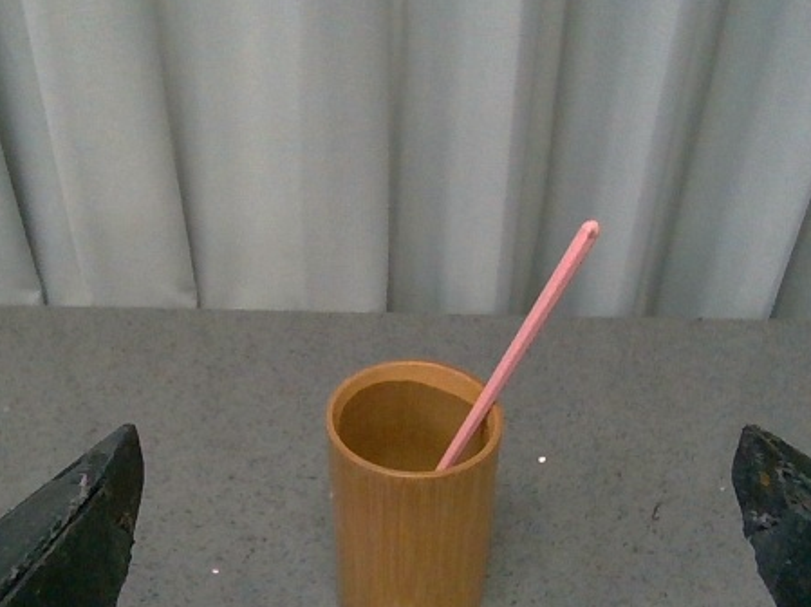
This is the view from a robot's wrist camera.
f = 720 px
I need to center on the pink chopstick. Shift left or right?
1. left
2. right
2. right
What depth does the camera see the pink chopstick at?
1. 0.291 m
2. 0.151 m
1. 0.291 m
